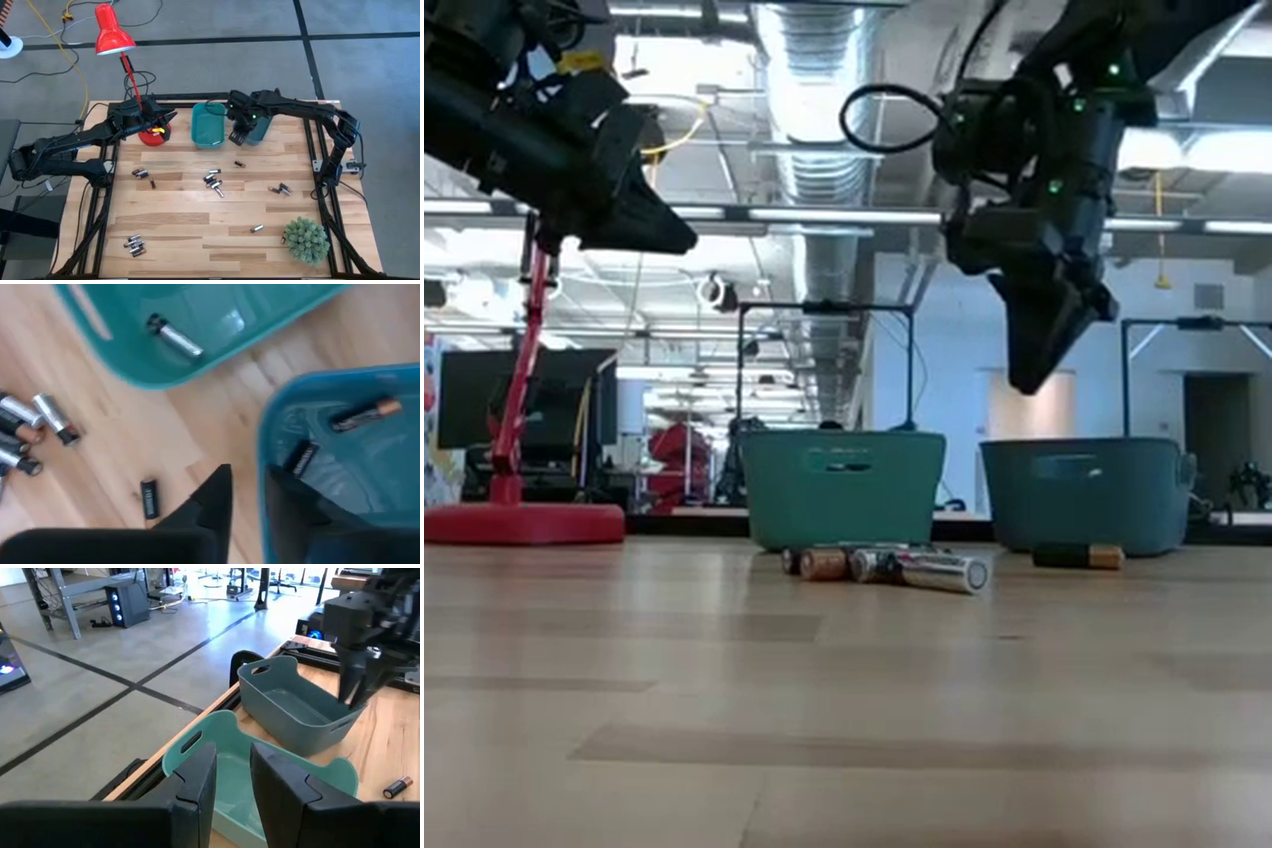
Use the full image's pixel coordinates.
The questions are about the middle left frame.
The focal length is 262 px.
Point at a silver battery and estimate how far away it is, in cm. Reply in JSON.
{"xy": [174, 333], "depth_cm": 20.6}
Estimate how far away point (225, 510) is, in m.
0.074
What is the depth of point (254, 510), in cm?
22.6
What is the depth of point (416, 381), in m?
0.191
